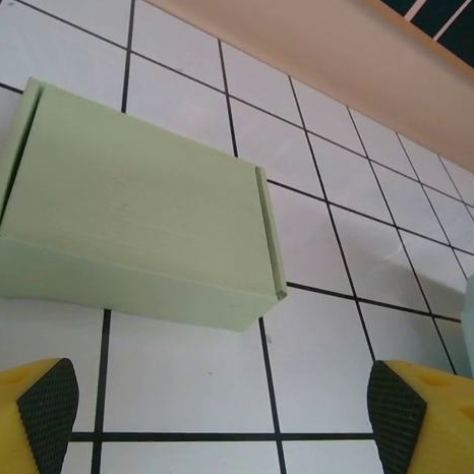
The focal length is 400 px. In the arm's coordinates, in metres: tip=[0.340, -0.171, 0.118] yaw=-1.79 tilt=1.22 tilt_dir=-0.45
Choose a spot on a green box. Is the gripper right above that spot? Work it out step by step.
Green box: at (132, 235)
Where the gripper would land: (83, 457)
Gap right in the picture ≈ -0.007 m, ignoring height (the point only appears right of the landing spot because of the viewpoint)
Gap up in the picture ≈ 0.088 m
Picture right, in the arm's axes = (cos(yaw), sin(yaw)) = (cos(-1.79), sin(-1.79)) = (-0.217, -0.976)
Picture up, in the arm's axes = (-sin(yaw), cos(yaw)) = (0.976, -0.217)
Move = gap right × picture right + gap up × picture up = -0.007 × (-0.217, -0.976) + 0.088 × (0.976, -0.217) = (0.087, -0.012) m
New position = tip + move = (0.340, -0.171) + (0.087, -0.012) = (0.427, -0.183) m
Length of the move = √(0.087² + (-0.012)²) = 0.088 m
Lined up (within 0.02 m)? 0.088 ≥ 0.02, so no
